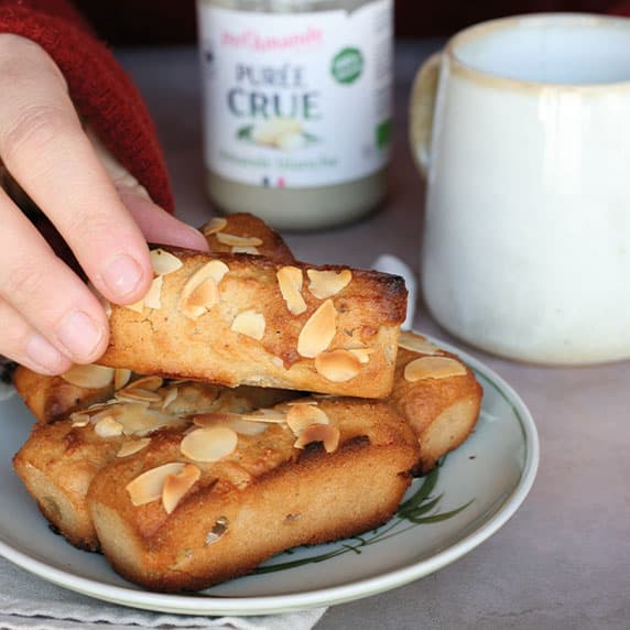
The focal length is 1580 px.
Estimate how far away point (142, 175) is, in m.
0.521
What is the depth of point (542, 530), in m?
0.418
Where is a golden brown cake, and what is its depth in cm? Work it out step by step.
Location: (249, 489)
Edges: (97, 533), (416, 443)
Size in the image = √((416 - 97)² + (533 - 443)²) = 331 px
Physical size ≈ 7.8 cm
Depth = focal length · physical size / size in the image = 1580 · 7.8 / 331 = 37.2 cm
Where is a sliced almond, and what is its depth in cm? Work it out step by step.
Location: (230, 423)
Edges: (194, 417), (265, 428)
Size in the image = √((265 - 194)² + (428 - 417)²) = 72 px
Physical size ≈ 1.8 cm
Depth = focal length · physical size / size in the image = 1580 · 1.8 / 72 = 39.5 cm
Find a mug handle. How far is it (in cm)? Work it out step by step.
Location: (423, 111)
Edges: (423, 176), (431, 55)
Size in the image = √((431 - 423)² + (176 - 55)²) = 121 px
Physical size ≈ 4.2 cm
Depth = focal length · physical size / size in the image = 1580 · 4.2 / 121 = 54.8 cm
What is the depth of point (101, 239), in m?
0.384
